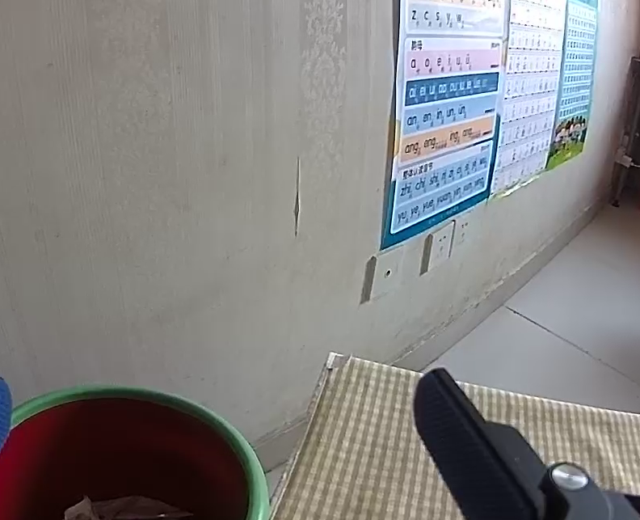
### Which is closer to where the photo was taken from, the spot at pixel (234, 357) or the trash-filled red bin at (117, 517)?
the trash-filled red bin at (117, 517)

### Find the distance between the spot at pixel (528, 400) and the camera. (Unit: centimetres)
48.3 centimetres

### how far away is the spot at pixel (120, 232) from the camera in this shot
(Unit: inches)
19.6 inches

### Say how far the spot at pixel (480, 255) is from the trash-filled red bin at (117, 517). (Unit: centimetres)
99.8 centimetres

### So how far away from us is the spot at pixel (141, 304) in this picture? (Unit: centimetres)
55.7 centimetres

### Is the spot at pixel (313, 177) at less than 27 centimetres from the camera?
nope

